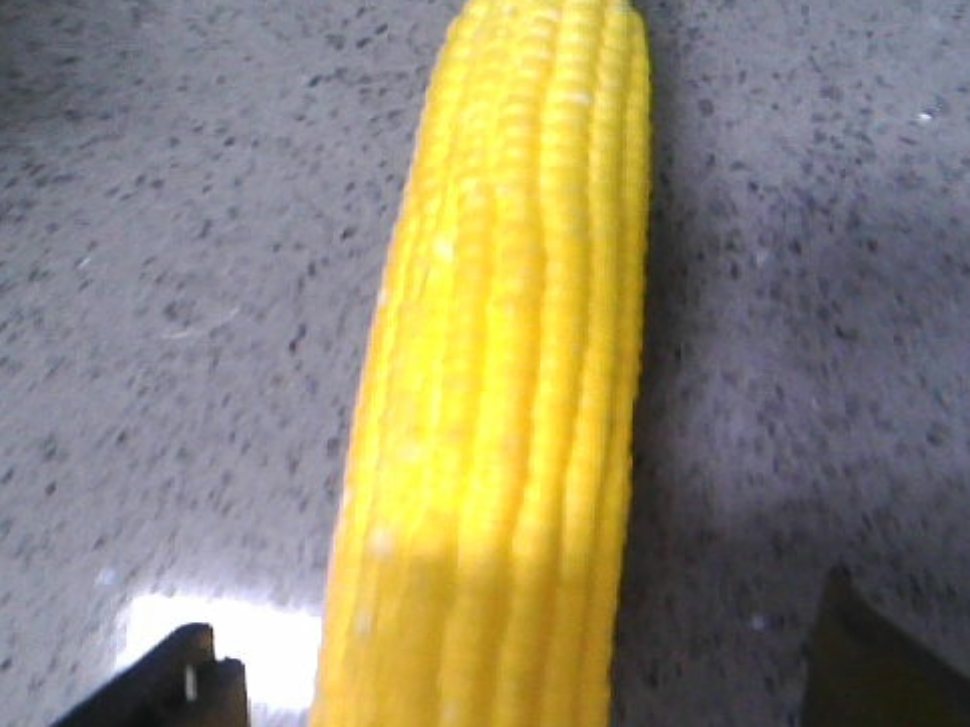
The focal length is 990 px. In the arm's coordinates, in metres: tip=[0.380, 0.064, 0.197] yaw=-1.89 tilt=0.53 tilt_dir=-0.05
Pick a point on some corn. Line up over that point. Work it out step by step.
Corn: pixel (456, 725)
Where the gripper would land: (567, 654)
Offset right in the picture: about -0.016 m
Offset up in the picture: about -0.011 m
Picture right, in the arm's axes = (cos(yaw), sin(yaw)) = (cos(-1.89), sin(-1.89)) = (-0.314, -0.949)
Picture up, in the arm's axes = (-sin(yaw), cos(yaw)) = (0.949, -0.314)
Move = offset right * picture right + offset up * picture up = -0.016 * (-0.314, -0.949) + (-0.011) * (0.949, -0.314) = (-0.005, 0.019) m
Goal = tip + move = (0.380, 0.064) + (-0.005, 0.019) = (0.375, 0.083) m
Distance to move = sqrt((-0.005)^2 + 0.019^2) = 0.01965 m
Lined up before moving (within 0.02 m)? 0.01965 < 0.02, so yes
